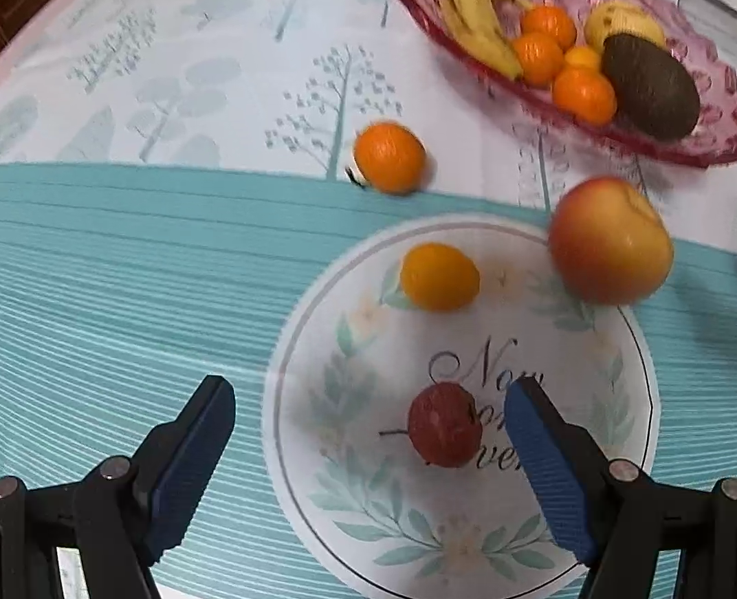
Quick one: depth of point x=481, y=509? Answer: 17.3 cm
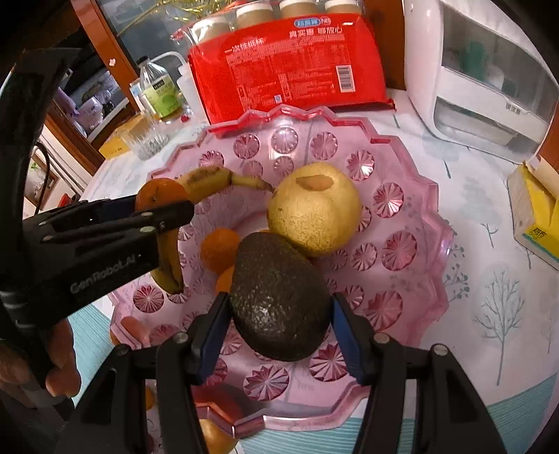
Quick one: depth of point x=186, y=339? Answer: 7.3 cm
